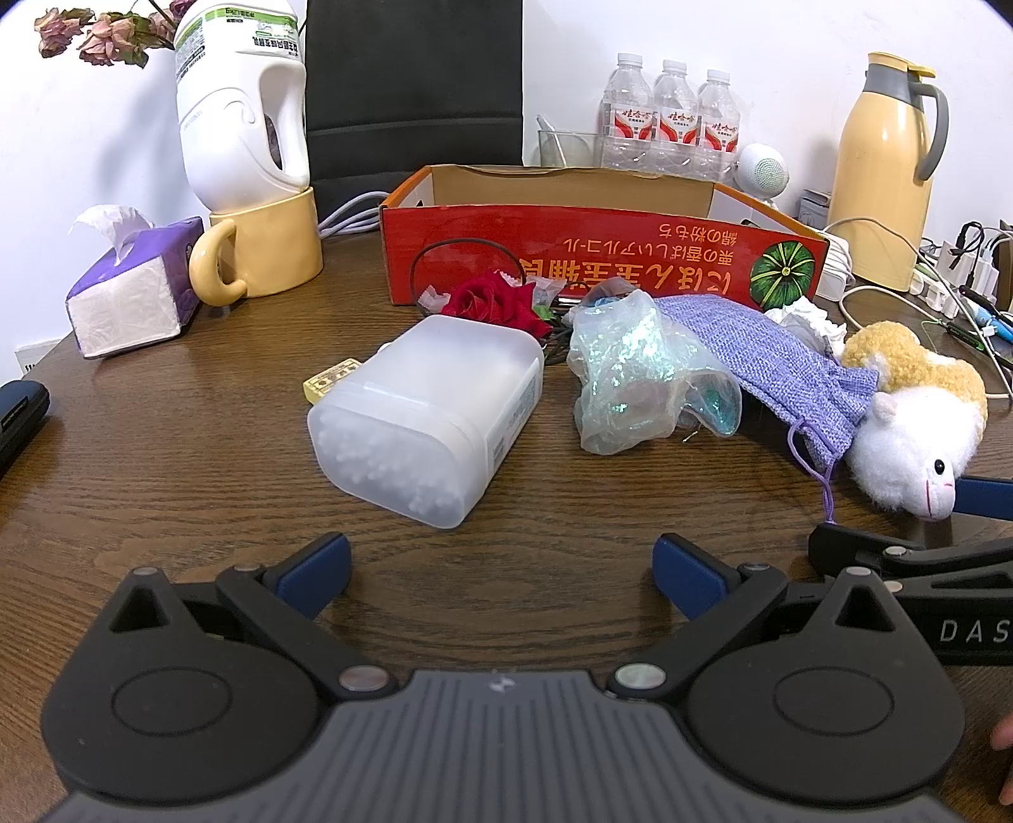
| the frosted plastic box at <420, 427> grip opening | 2.4 inches |
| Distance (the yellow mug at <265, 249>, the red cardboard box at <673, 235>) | 11.9 inches |
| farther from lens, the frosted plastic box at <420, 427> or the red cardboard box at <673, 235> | The red cardboard box |
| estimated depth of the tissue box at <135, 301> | 10.2 inches |
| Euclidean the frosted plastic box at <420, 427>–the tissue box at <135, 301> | 11.1 inches |
